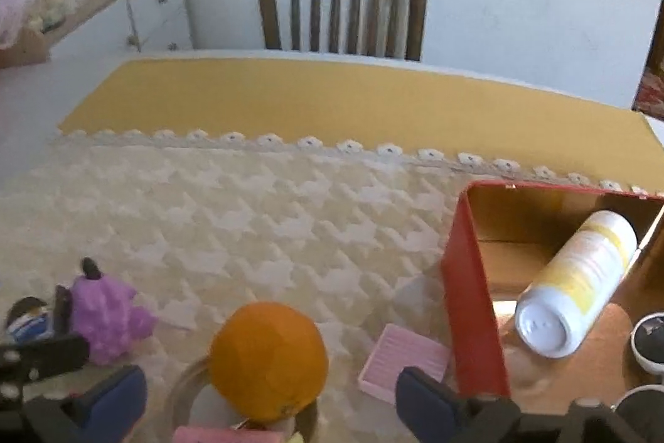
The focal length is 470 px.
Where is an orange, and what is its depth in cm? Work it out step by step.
Location: (268, 363)
Endpoints: (228, 402), (310, 319)
Size in pixels = sqrt((310 - 228)**2 + (402 - 319)**2) = 117 px
Actual size ~ 5.0 cm
Distance from the camera = focal length * actual size / size in pixels = 470 * 5.0 / 117 = 20.1 cm
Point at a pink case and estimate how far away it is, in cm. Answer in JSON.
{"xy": [400, 349], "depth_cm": 25.3}
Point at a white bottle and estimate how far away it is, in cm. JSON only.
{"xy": [557, 310], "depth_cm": 20.9}
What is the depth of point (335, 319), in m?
0.279
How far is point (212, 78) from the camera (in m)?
0.500
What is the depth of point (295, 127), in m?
0.418
